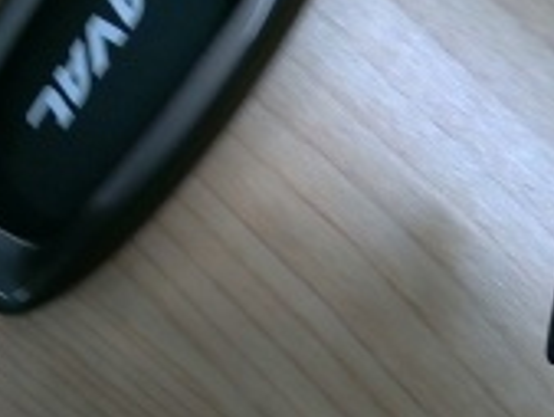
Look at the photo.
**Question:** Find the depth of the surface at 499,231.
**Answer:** roughly 12.7 cm

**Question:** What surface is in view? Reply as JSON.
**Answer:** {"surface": "light wood grain"}

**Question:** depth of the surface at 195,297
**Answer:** roughly 12.4 cm

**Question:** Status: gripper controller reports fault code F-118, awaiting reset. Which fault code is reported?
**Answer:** F-118

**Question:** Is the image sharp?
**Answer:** No, it's rather blurry and low in detail.

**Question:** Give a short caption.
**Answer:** Black object with pale lettering over wood grain

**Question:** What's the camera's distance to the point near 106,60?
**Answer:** roughly 11.2 cm

